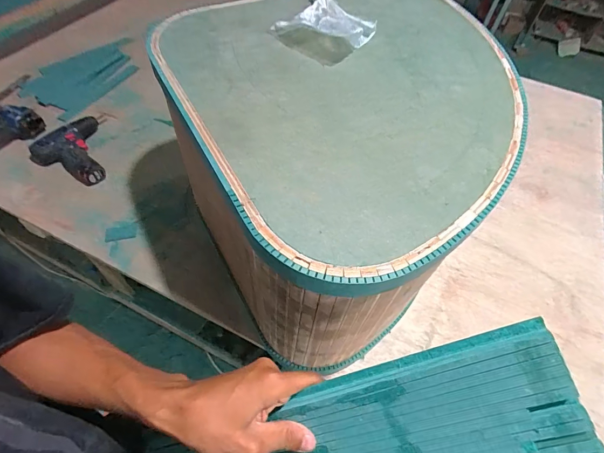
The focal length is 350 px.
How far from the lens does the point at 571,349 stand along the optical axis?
67.0 centimetres

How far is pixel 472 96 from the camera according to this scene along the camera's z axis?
1.626 feet

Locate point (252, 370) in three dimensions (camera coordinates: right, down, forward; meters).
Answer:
(-0.043, 0.126, 0.303)

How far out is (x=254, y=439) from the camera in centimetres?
27.8

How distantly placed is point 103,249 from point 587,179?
118.4cm

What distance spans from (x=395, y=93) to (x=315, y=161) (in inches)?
6.93

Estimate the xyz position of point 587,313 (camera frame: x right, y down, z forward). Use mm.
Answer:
(582, 177, 710)

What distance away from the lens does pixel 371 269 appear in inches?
12.85

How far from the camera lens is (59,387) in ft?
1.063

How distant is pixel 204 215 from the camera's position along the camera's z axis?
756mm

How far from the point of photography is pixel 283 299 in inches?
16.04

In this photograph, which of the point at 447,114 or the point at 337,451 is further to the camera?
the point at 447,114

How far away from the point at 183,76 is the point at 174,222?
1.235ft

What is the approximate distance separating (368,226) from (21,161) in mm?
919

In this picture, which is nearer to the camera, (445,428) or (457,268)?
(445,428)

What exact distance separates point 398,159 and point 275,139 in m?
0.149

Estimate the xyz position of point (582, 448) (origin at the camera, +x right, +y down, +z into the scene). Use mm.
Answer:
(202, 160, 250)

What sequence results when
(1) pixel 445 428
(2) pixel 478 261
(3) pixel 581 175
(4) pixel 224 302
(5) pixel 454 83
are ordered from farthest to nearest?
(3) pixel 581 175 → (2) pixel 478 261 → (4) pixel 224 302 → (5) pixel 454 83 → (1) pixel 445 428

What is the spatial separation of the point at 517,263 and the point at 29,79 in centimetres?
150.5

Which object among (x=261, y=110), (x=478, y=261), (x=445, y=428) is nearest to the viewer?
(x=445, y=428)

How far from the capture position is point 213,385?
299mm

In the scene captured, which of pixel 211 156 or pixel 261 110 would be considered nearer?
pixel 211 156

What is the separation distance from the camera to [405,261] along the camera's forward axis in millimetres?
333
